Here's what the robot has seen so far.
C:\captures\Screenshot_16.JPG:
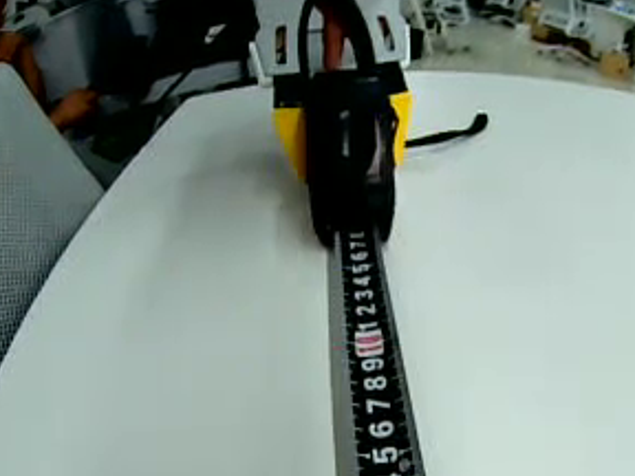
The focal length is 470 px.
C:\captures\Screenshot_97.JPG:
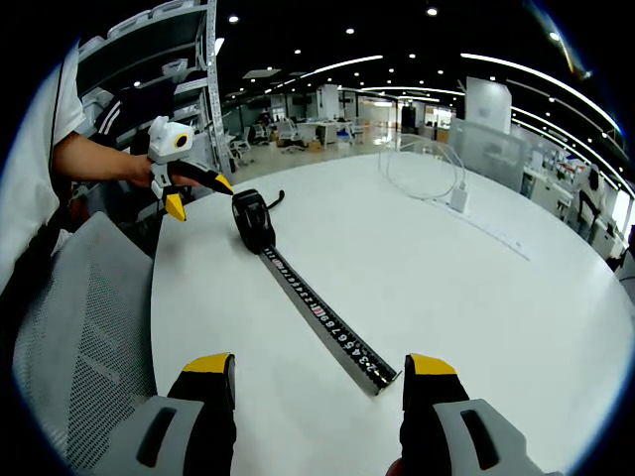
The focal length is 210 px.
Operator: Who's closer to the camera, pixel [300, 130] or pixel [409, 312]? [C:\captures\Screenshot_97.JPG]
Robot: Pixel [409, 312].
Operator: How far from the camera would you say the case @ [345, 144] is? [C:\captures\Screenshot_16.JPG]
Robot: 9.2 inches.
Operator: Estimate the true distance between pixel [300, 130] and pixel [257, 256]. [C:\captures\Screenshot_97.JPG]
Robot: 195.9 inches.
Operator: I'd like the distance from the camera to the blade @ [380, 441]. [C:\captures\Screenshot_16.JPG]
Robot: 5.4 inches.
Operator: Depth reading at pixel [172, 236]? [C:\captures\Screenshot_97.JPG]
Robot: 15.0 inches.
